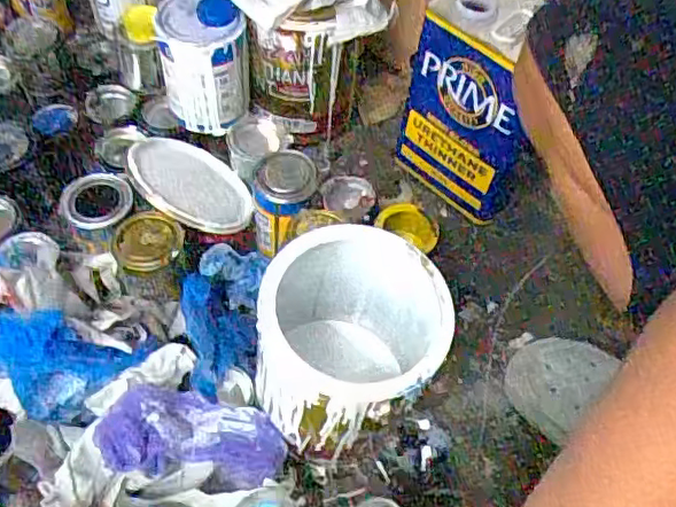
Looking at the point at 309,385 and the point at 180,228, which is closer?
the point at 309,385

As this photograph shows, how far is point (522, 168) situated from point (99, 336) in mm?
492

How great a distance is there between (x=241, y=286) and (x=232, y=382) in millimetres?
112

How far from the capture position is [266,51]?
757mm

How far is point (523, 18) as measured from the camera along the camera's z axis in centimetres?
70.0

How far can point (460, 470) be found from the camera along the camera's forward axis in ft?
2.265

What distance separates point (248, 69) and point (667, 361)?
60.1cm

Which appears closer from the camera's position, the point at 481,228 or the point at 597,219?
the point at 597,219

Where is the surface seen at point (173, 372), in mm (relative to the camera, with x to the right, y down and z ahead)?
(-169, 122, 662)

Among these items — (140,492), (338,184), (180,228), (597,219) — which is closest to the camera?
(597,219)

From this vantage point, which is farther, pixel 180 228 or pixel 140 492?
pixel 180 228

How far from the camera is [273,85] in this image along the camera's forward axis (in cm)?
80.4

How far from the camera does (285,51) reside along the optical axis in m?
0.756

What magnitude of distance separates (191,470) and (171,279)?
189 millimetres

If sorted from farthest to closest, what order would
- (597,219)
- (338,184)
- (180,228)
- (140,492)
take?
1. (338,184)
2. (180,228)
3. (140,492)
4. (597,219)

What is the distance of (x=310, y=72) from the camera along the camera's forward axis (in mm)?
787

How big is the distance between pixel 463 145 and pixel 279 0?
10.54 inches

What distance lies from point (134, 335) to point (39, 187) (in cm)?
24.6

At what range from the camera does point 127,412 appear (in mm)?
610

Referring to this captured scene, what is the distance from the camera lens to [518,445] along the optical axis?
709 mm

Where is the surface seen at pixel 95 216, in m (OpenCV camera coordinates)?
(-0.249, -0.038, 0.657)

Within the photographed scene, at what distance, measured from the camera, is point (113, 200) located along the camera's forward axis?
2.185 feet

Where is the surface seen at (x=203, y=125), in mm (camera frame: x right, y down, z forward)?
(-166, -158, 798)
